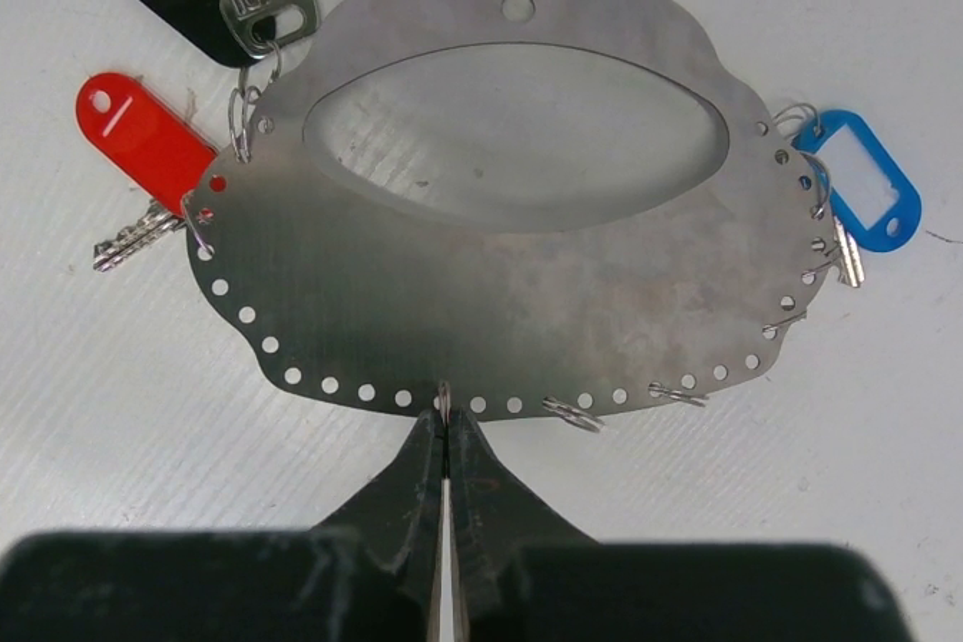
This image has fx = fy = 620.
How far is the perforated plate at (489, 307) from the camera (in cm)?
17.1
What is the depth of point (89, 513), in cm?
21.7
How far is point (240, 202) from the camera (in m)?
0.164
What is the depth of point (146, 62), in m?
0.176
